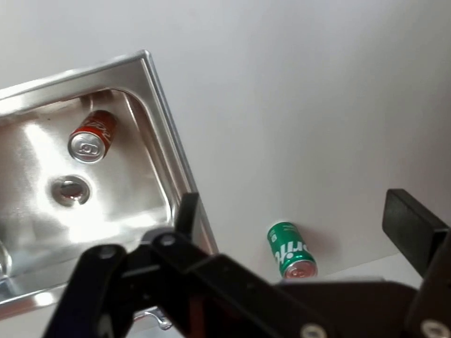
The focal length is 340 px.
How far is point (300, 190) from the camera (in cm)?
58.7
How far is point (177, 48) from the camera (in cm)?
46.4
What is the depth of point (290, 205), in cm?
59.7
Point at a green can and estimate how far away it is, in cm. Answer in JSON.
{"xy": [296, 262], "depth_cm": 52.0}
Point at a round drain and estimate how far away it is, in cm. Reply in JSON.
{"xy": [70, 192], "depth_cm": 64.9}
